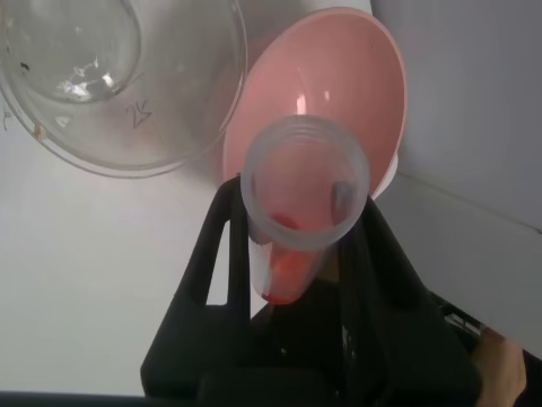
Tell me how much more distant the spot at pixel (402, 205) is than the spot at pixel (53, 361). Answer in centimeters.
25.5 centimeters
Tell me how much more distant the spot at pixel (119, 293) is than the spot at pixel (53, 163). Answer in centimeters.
6.1 centimeters
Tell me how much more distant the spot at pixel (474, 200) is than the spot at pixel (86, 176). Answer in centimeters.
16.3 centimeters
